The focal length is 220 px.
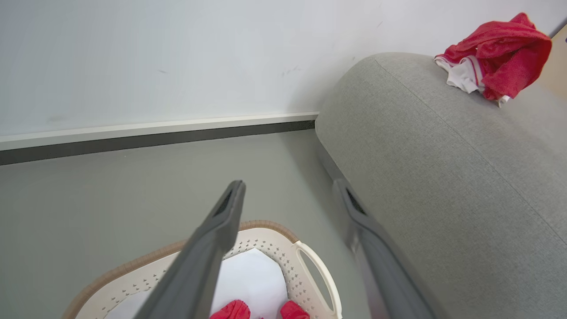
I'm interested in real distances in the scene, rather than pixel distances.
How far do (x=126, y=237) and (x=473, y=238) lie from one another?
0.578 metres

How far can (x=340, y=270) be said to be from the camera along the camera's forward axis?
0.475 meters

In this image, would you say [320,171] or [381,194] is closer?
[381,194]

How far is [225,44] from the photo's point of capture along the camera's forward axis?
0.428 meters

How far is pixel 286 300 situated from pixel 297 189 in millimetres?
276

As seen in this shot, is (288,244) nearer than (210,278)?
No

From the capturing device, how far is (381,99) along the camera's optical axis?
16.14 inches

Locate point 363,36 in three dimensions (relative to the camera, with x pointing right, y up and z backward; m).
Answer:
(0.209, 0.347, -0.559)

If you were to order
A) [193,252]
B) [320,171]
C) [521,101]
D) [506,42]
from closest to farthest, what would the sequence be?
[193,252] < [506,42] < [521,101] < [320,171]

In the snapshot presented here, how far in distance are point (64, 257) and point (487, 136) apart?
0.715m

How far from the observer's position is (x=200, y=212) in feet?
1.526

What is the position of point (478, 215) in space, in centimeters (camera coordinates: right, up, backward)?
(27.9, -6.8, -30.2)

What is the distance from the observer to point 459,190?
31.9cm

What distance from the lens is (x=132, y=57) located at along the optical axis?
0.376 meters

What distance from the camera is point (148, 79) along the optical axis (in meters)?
0.416

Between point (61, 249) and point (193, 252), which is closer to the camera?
point (193, 252)

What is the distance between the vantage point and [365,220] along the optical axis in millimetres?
79

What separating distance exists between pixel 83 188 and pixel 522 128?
81.8 centimetres

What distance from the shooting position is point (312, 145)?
28.16 inches

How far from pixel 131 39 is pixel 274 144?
0.414m

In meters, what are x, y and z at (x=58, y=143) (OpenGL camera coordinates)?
(-0.460, 0.052, -0.418)

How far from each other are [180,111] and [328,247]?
46.9 cm

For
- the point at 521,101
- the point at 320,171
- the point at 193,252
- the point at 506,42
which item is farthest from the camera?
the point at 320,171
